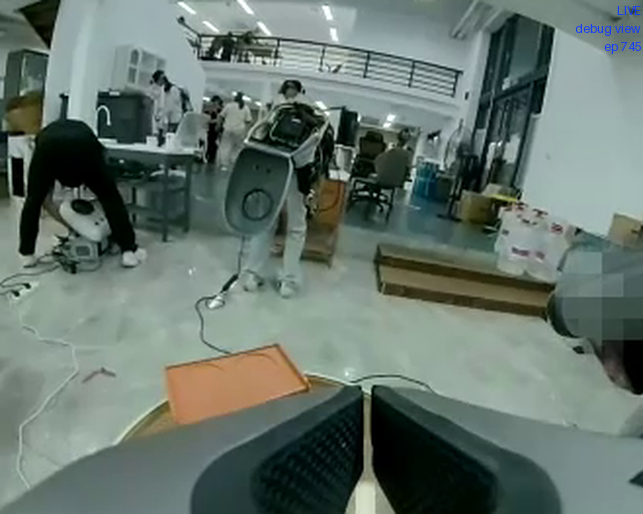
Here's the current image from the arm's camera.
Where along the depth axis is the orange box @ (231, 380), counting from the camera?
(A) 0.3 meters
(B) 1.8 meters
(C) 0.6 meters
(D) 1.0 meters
C
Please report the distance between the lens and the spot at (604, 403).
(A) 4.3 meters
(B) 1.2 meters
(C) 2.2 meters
B
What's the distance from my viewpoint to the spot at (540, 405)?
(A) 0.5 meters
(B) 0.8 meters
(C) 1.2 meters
C
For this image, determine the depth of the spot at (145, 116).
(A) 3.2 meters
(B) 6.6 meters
A
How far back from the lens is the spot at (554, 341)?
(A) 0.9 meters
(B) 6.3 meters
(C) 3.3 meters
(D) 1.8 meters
D
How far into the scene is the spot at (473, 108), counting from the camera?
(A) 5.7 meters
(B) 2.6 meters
A
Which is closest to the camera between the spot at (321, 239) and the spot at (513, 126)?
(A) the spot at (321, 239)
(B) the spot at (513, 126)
A
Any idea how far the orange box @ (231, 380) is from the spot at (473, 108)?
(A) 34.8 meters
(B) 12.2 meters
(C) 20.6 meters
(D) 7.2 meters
D
